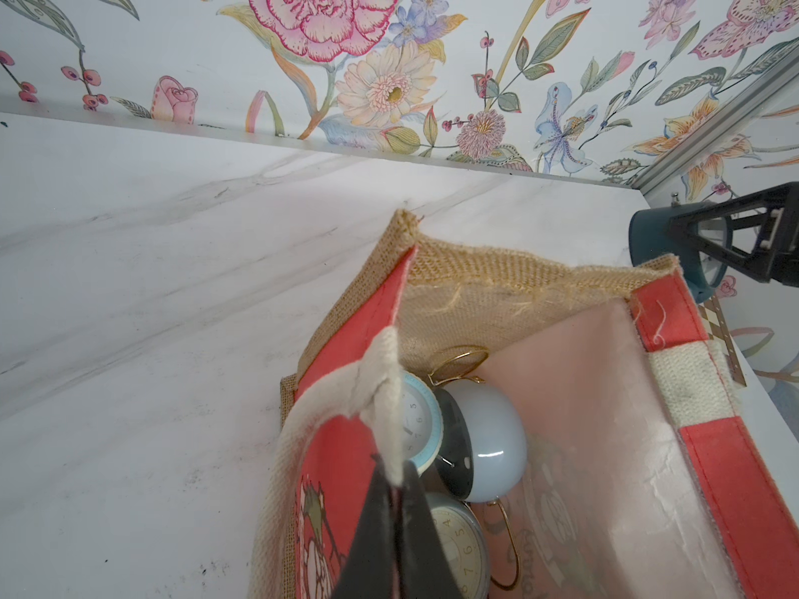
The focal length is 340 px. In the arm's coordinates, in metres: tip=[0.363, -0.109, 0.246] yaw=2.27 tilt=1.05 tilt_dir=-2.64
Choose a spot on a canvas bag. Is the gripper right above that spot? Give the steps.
Canvas bag: at (646, 506)
Spot straight below the gripper: (303, 501)
Error right in the picture ≈ 0.157 m
Error up in the picture ≈ -0.005 m
Picture right, in the arm's axes = (cos(yaw), sin(yaw)) = (cos(2.27), sin(2.27)) = (-0.644, 0.765)
Picture up, in the arm's axes = (-sin(yaw), cos(yaw)) = (-0.765, -0.644)
Move = error right · picture right + error up · picture up = 0.157 · (-0.644, 0.765) + (-0.005) · (-0.765, -0.644) = (-0.097, 0.123) m
New position = tip + move = (0.363, -0.109) + (-0.097, 0.123) = (0.266, 0.014) m
Distance to move = √((-0.097)² + 0.123²) = 0.157 m
Lined up (within 0.02 m)? 0.157 ≥ 0.02, so no
